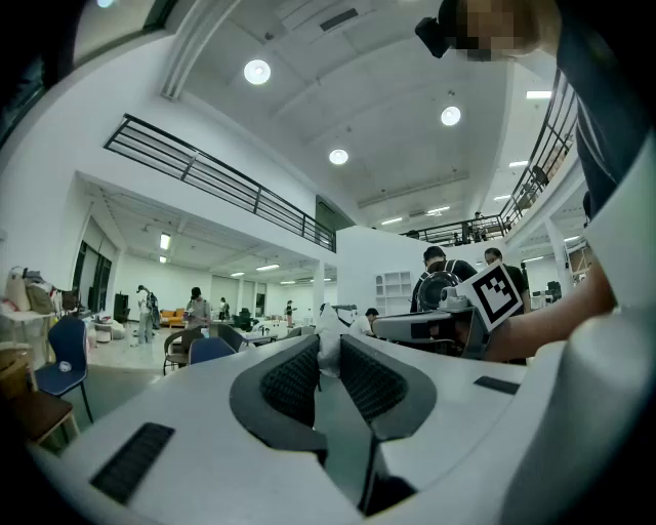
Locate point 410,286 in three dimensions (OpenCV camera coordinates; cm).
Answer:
(237.4, 81.5, 413.4)

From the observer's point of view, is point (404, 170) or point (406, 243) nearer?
point (406, 243)

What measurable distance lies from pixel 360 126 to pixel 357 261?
15.800 ft

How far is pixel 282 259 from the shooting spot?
18.975 ft

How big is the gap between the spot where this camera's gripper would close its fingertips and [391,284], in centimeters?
480.1

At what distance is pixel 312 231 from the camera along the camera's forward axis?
5.38 m

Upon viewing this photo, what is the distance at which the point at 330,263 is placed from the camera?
563.1cm

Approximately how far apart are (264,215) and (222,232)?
114.8 cm

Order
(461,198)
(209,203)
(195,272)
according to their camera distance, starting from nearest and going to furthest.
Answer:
(209,203) < (195,272) < (461,198)

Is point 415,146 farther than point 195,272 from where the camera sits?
No

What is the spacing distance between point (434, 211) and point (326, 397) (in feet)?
33.91

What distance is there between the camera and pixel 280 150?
4144 millimetres

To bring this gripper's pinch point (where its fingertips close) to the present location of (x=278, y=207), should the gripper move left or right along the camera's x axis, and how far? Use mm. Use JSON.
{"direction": "left", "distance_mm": 1458}

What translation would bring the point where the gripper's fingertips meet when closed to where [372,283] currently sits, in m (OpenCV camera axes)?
(1.403, 0.748, 4.688)

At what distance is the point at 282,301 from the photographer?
8060 millimetres

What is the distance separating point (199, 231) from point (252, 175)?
1979mm

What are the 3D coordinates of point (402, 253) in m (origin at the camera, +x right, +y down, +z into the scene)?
(2.302, -0.146, 4.550)

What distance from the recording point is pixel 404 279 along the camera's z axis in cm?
427.5

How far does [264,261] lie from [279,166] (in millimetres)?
3518

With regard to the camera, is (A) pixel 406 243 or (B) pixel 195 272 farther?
(B) pixel 195 272

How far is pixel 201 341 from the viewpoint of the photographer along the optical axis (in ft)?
3.36

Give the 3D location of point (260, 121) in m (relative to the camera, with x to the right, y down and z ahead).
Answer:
(-1.870, -3.806, 3.253)

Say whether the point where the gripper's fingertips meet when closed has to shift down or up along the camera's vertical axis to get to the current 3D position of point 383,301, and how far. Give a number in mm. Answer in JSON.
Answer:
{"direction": "down", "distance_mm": 1268}

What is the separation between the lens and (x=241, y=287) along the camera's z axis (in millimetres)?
6798

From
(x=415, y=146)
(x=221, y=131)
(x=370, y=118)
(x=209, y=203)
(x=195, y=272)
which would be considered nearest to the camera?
(x=209, y=203)

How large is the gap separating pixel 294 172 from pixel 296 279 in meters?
5.32

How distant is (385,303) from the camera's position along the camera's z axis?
440.8cm
